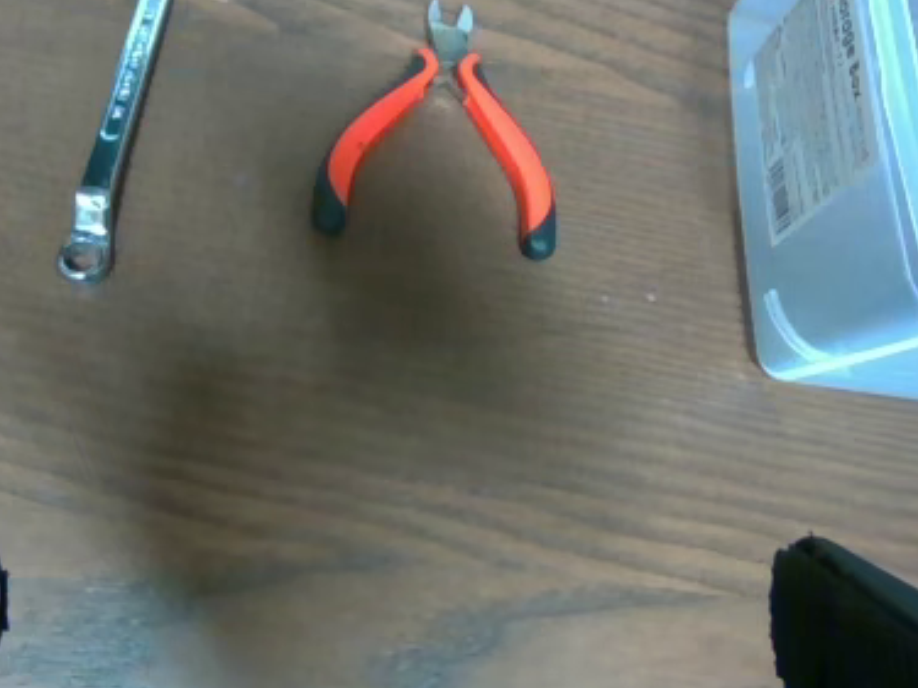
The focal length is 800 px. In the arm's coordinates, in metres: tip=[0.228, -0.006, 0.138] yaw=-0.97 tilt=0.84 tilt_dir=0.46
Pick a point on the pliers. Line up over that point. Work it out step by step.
Pliers: at (446, 52)
Where the gripper would land: (303, 591)
Gap right in the picture ≈ 0.046 m
Gap up in the picture ≈ 0.194 m
Picture right, in the arm's axes = (cos(yaw), sin(yaw)) = (cos(-0.97), sin(-0.97)) = (0.565, -0.825)
Picture up, in the arm's axes = (-sin(yaw), cos(yaw)) = (0.825, 0.565)
Move = gap right × picture right + gap up × picture up = 0.046 × (0.565, -0.825) + 0.194 × (0.825, 0.565) = (0.186, 0.072) m
New position = tip + move = (0.228, -0.006) + (0.186, 0.072) = (0.414, 0.066) m
Distance to move = √(0.186² + 0.072²) = 0.199 m
Lined up to begin with (within 0.02 m)? 0.199 ≥ 0.02, so no
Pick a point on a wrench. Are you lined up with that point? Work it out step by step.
Wrench: at (86, 248)
Where the gripper would land: (303, 591)
Gap right in the picture ≈ -0.074 m
Gap up in the picture ≈ 0.103 m
Picture right, in the arm's axes = (cos(yaw), sin(yaw)) = (cos(-0.97), sin(-0.97)) = (0.565, -0.825)
Picture up, in the arm's axes = (-sin(yaw), cos(yaw)) = (0.825, 0.565)
Move = gap right × picture right + gap up × picture up = -0.074 × (0.565, -0.825) + 0.103 × (0.825, 0.565) = (0.043, 0.119) m
New position = tip + move = (0.228, -0.006) + (0.043, 0.119) = (0.271, 0.113) m
Distance to move = √(0.043² + 0.119²) = 0.127 m
Lined up (within 0.02 m)? 0.127 ≥ 0.02, so no
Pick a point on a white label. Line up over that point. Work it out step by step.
White label: at (816, 130)
Where the gripper would land: (303, 591)
Gap right in the picture ≈ 0.138 m
Gap up in the picture ≈ 0.126 m
Picture right, in the arm's axes = (cos(yaw), sin(yaw)) = (cos(-0.97), sin(-0.97)) = (0.565, -0.825)
Picture up, in the arm's axes = (-sin(yaw), cos(yaw)) = (0.825, 0.565)
Move = gap right × picture right + gap up × picture up = 0.138 × (0.565, -0.825) + 0.126 × (0.825, 0.565) = (0.182, -0.043) m
New position = tip + move = (0.228, -0.006) + (0.182, -0.043) = (0.410, -0.049) m
Distance to move = √(0.182² + (-0.043)²) = 0.187 m
Lined up to begin with (within 0.02 m)? 0.187 ≥ 0.02, so no
